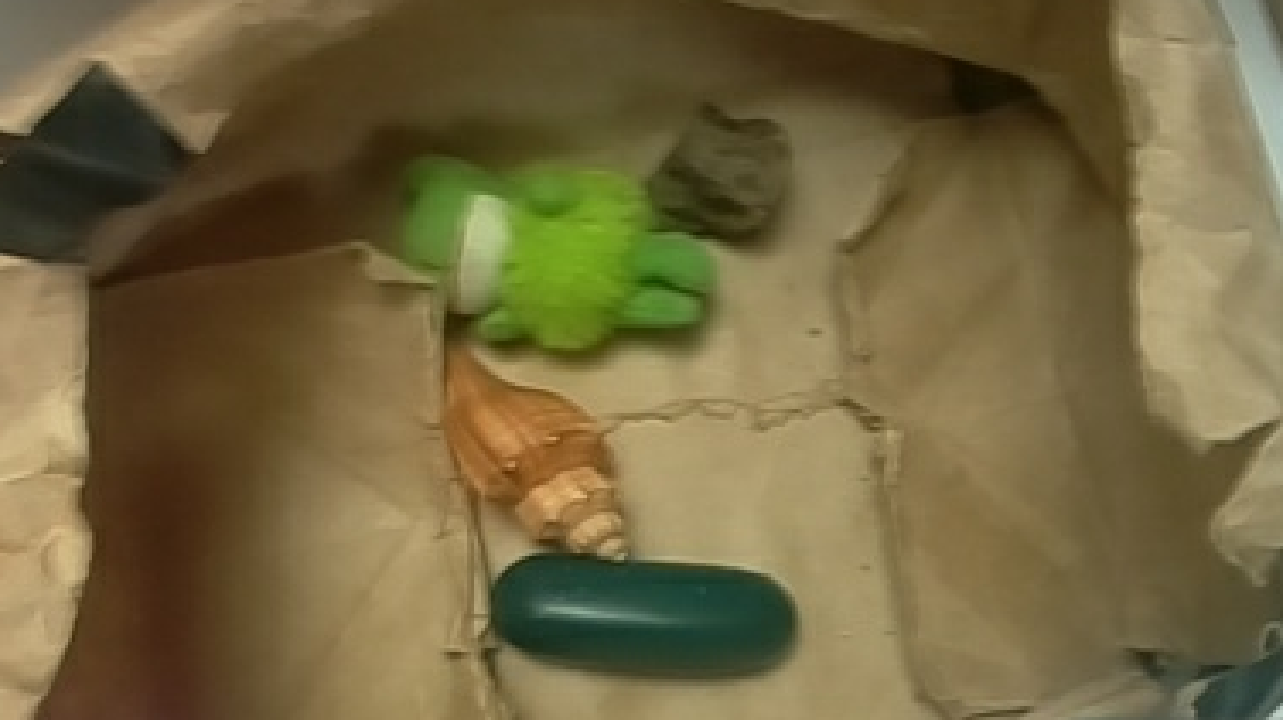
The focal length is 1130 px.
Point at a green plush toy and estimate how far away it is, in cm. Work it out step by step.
Pixel: (540, 250)
Edge pixels: (405, 246), (714, 271)
Apparent size = sqrt((714 - 405)^2 + (271 - 246)^2) = 310 px
Actual size: about 7.4 cm
Distance from the camera = focal length * actual size / apparent size = 1130 * 7.4 / 310 = 27.0 cm
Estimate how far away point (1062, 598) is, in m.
0.27
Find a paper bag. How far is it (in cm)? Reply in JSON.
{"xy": [987, 400], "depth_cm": 28.3}
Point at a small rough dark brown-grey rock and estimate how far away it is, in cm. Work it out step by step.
Pixel: (721, 179)
Edge pixels: (662, 160), (785, 189)
Apparent size = sqrt((785 - 662)^2 + (189 - 160)^2) = 126 px
Actual size: about 3.1 cm
Distance from the camera = focal length * actual size / apparent size = 1130 * 3.1 / 126 = 27.8 cm
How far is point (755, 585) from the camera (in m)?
0.27
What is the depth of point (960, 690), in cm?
26.8
